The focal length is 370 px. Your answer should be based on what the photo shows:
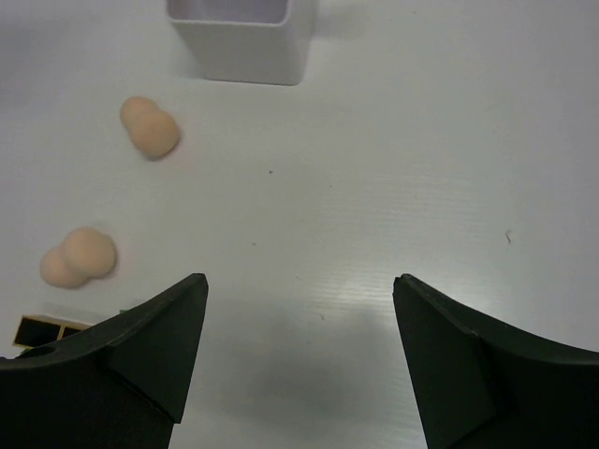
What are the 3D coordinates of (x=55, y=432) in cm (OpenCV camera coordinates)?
(-4.2, 3.4, 6.1)

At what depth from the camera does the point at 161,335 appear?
0.336ft

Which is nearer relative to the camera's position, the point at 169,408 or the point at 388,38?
the point at 169,408

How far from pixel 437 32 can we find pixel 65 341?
34.3cm

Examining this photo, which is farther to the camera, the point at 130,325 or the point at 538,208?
the point at 538,208

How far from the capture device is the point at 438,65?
0.304 m

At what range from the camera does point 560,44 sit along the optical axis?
11.59 inches

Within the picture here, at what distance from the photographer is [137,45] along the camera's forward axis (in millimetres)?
350

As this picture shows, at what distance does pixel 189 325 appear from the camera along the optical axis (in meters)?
0.128

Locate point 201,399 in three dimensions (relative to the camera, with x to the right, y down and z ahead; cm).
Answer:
(-7.6, 12.3, 26.4)

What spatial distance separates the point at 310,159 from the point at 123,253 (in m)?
0.171

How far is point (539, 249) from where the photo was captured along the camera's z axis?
10.19 inches

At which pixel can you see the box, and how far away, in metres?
(245,42), 0.272 metres

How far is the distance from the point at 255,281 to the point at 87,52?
0.285 m

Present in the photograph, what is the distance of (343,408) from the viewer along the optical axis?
251 mm

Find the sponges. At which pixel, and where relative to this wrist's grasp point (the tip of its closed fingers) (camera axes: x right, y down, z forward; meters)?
(80, 254), offset (-0.163, -0.003, 0.119)

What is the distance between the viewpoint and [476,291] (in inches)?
10.14

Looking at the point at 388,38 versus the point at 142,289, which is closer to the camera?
the point at 142,289

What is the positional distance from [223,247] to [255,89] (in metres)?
0.142
